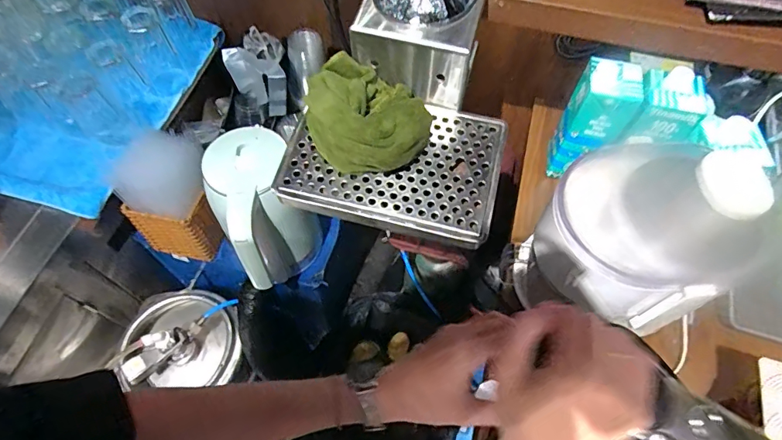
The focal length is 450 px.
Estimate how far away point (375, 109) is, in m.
0.458
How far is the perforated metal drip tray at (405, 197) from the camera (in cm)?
50.5
